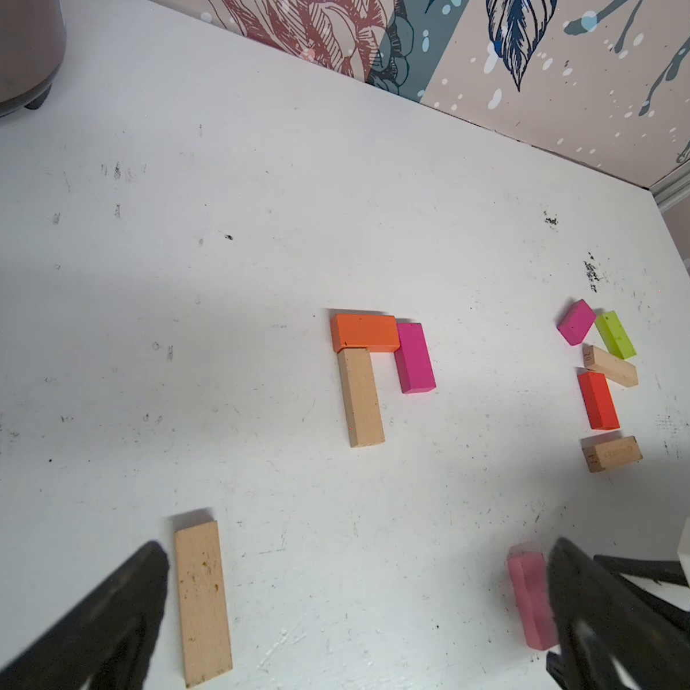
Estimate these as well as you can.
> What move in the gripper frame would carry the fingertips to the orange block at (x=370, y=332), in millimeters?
Measured from the fingertips in the end effector's frame, the orange block at (x=370, y=332) lies 14 mm to the right, 62 mm down and 244 mm forward.
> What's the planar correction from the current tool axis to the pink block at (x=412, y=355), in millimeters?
To line the gripper up with the pink block at (x=412, y=355) in its own frame, it should move 53 mm to the right and 84 mm down.
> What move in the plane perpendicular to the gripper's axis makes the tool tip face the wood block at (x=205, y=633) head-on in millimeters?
Approximately 84 mm to the left and 151 mm down.
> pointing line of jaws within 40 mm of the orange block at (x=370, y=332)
no
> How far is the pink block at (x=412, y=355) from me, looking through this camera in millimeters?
The camera is 351 mm from the pink block at (x=412, y=355).
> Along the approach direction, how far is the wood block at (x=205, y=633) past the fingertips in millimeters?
Roughly 62 mm ahead of the tips.
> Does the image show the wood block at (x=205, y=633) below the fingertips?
Yes.
